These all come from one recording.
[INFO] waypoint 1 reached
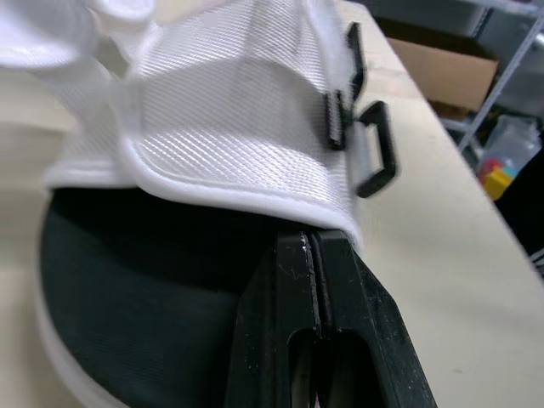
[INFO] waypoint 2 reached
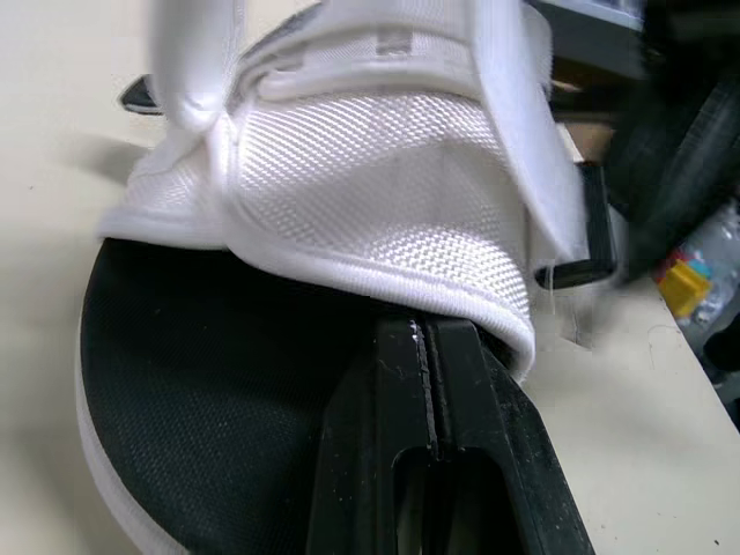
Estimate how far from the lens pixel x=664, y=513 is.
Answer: Around 11.8 centimetres.
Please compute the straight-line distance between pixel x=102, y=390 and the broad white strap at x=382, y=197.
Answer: About 6.6 centimetres apart.
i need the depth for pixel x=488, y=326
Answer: 7.7 centimetres from the camera.
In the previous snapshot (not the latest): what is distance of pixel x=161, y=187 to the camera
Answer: Roughly 8.3 centimetres from the viewpoint.
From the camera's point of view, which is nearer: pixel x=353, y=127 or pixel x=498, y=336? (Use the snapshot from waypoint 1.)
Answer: Closer: pixel x=353, y=127
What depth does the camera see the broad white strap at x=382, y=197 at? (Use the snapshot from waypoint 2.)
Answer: About 8.3 centimetres.
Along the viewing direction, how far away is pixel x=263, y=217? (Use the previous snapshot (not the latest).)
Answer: 9.4 centimetres.
